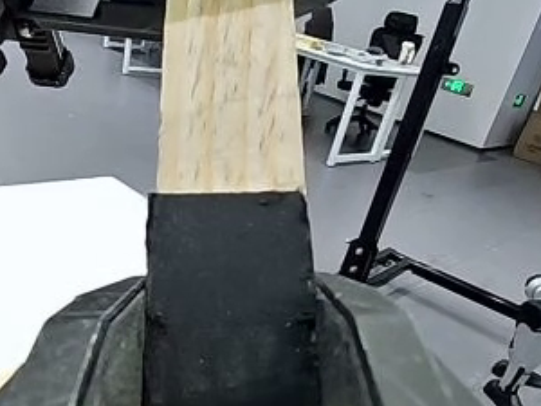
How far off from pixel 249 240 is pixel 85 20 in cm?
9.1

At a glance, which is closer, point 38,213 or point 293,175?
point 293,175

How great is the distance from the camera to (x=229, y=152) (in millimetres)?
104

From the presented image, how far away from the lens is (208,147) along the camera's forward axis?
0.10m

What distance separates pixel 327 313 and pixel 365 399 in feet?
0.07

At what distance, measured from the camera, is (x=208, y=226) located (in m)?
0.10

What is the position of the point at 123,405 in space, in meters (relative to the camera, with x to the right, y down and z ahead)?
(-0.020, 0.028, 0.073)

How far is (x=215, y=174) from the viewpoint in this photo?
102 millimetres

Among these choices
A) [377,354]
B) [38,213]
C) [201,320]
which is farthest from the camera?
[38,213]

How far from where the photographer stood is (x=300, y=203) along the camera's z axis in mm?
99

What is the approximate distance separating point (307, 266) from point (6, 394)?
5.1cm

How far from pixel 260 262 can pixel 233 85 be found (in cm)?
3.8

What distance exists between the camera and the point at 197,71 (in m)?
0.11

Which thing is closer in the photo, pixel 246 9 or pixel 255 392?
pixel 255 392

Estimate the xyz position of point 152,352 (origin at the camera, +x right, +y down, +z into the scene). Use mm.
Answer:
(-19, 24, 85)

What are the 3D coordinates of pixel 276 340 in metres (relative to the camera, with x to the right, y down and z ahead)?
(0.001, 0.022, 0.087)

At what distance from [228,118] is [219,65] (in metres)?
0.01

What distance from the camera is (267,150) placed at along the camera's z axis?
104 millimetres

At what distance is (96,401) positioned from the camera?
0.06 metres

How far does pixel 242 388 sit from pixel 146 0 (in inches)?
4.42

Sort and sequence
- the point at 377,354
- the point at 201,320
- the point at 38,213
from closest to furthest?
the point at 377,354 → the point at 201,320 → the point at 38,213

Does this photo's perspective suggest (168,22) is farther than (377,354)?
Yes

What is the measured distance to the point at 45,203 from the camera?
65.7 cm
